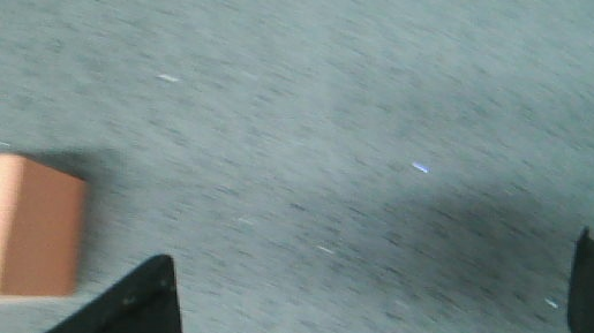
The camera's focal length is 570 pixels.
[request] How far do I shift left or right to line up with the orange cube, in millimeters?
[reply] 148 mm to the left
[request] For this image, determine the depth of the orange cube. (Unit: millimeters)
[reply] approx. 256 mm
